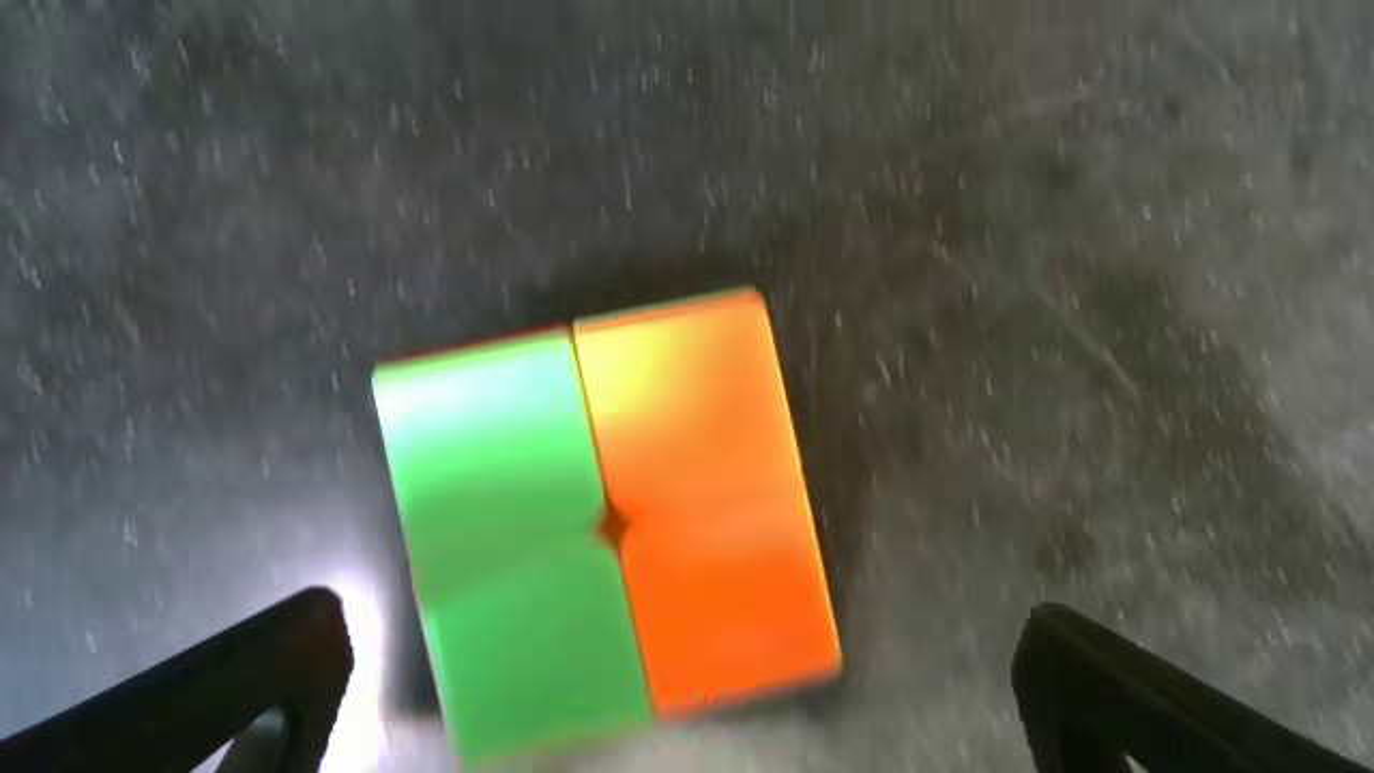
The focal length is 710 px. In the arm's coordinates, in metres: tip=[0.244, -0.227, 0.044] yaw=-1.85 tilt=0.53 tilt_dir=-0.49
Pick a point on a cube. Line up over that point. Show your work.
Cube: pixel (600, 527)
Spot straight below the gripper: (677, 590)
Offset right in the picture ≈ -0.012 m
Offset up in the picture ≈ 0.010 m
Picture right, in the arm's axes = (cos(yaw), sin(yaw)) = (cos(-1.85), sin(-1.85)) = (-0.276, -0.961)
Picture up, in the arm's axes = (-sin(yaw), cos(yaw)) = (0.961, -0.276)
Move = offset right · picture right + offset up · picture up = -0.012 · (-0.276, -0.961) + 0.010 · (0.961, -0.276) = (0.013, 0.009) m
Goal = tip + move = (0.244, -0.227) + (0.013, 0.009) = (0.257, -0.218) m
Length of the move = √(0.013² + 0.009²) = 0.016 m
Lined up before the move (within 0.02 m)? 0.016 < 0.02, so yes
